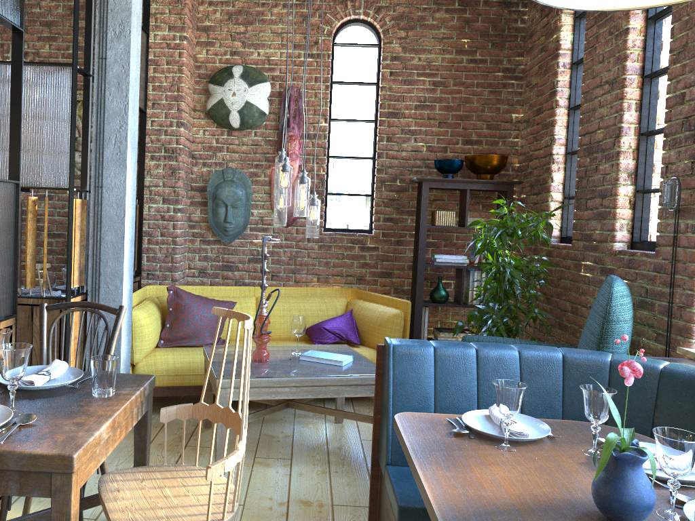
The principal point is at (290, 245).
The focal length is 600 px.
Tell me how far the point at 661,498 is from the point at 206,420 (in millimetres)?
2664

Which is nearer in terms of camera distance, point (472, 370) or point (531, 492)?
point (531, 492)

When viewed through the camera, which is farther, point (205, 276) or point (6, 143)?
point (205, 276)

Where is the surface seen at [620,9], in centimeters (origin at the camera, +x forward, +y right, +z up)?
(149, 82, 59)

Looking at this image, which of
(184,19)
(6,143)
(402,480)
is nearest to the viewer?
(402,480)

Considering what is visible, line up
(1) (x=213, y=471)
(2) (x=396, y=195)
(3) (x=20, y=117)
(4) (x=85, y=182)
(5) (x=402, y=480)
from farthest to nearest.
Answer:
(2) (x=396, y=195)
(4) (x=85, y=182)
(3) (x=20, y=117)
(5) (x=402, y=480)
(1) (x=213, y=471)

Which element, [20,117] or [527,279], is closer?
[20,117]

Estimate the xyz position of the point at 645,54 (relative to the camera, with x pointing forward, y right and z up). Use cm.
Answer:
(324, 192, 103)

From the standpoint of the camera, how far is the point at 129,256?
358cm

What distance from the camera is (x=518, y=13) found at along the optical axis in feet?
15.8

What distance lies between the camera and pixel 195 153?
16.3ft

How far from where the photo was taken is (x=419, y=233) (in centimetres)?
476

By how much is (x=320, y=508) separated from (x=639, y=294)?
189 cm

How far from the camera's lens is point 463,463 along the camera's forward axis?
1634 mm

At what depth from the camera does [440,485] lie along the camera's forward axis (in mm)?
1490

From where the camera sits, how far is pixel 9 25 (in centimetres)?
254

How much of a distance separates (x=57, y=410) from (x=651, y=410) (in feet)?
6.77

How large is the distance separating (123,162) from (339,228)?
215 cm

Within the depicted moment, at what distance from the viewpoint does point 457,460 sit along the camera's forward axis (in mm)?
1655

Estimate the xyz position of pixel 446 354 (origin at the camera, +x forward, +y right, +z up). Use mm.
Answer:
(2407, 630, -440)

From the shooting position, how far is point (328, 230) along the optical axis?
16.5ft

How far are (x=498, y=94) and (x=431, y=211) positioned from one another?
1085 mm

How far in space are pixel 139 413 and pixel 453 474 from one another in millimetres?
1032
